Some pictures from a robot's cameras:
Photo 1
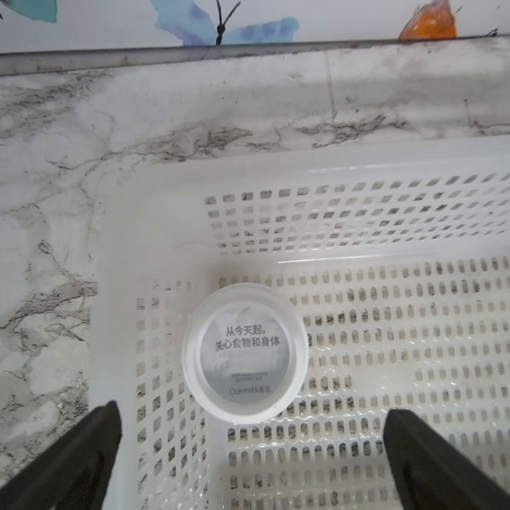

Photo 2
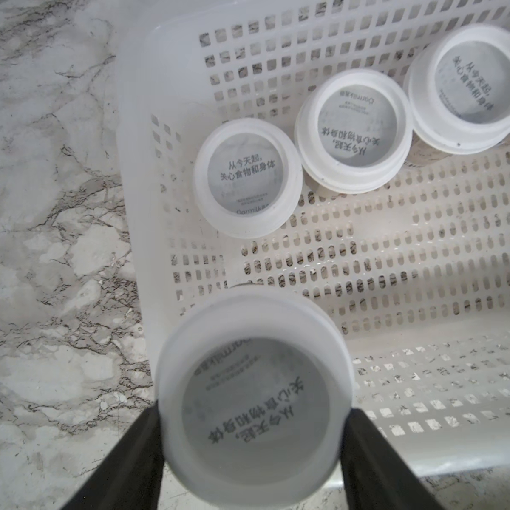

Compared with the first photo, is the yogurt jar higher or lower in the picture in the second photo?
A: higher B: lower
A: higher
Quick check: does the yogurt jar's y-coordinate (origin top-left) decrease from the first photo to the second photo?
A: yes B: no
A: yes
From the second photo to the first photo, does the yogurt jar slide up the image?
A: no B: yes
A: no
